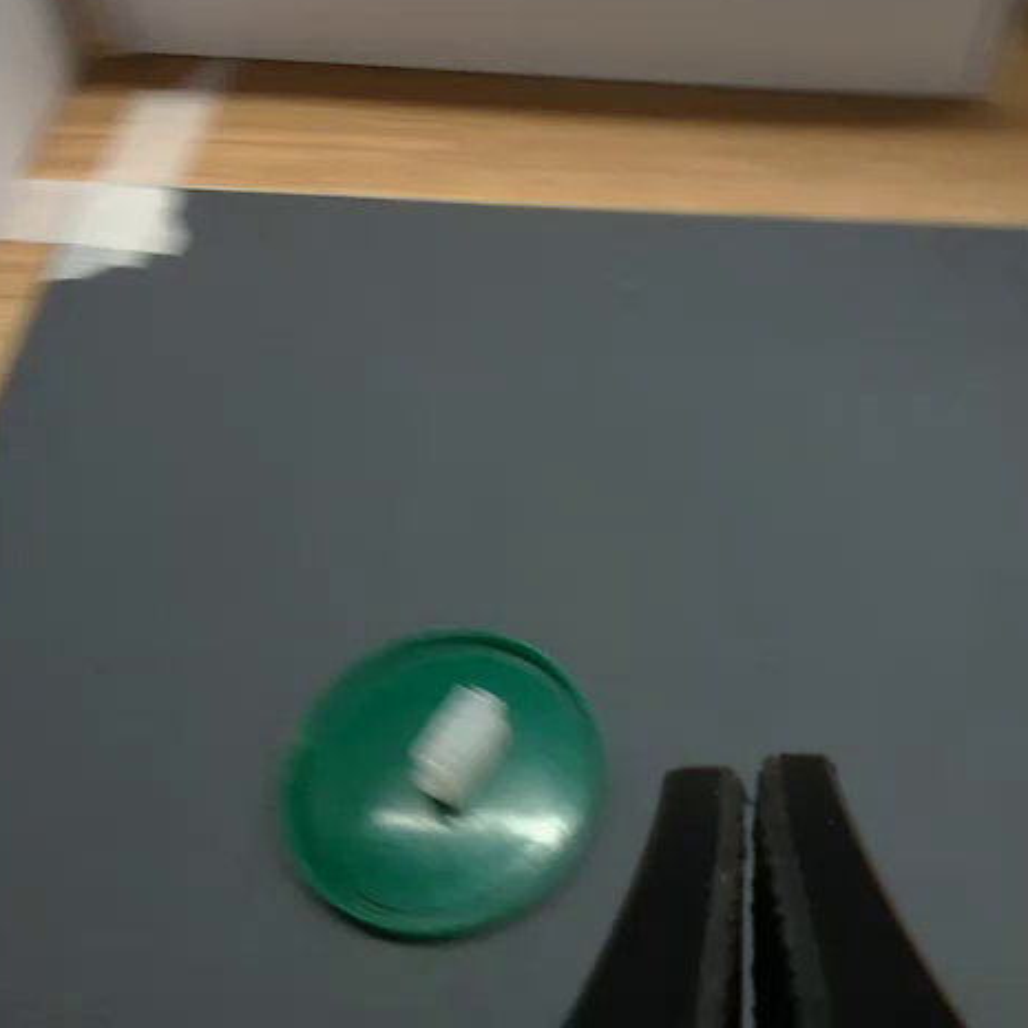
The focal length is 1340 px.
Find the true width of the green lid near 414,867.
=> 8.5 centimetres
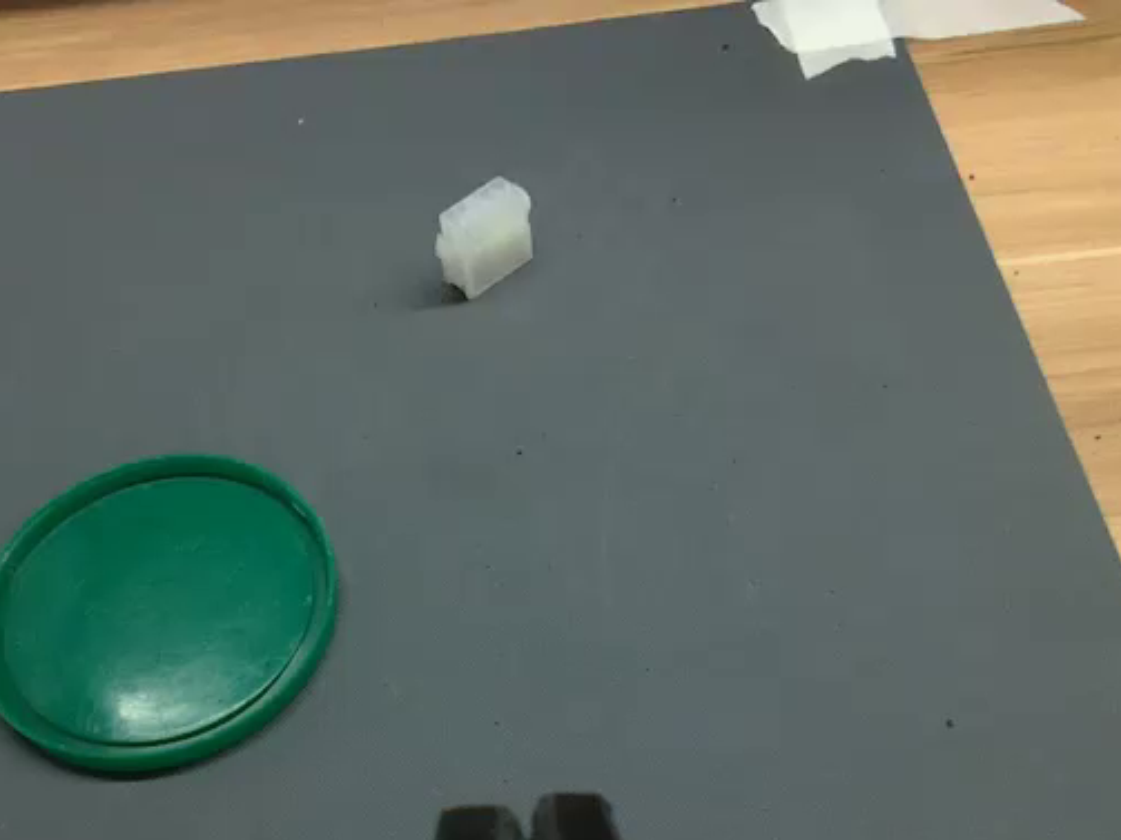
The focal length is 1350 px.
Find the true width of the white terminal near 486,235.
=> 2.9 centimetres
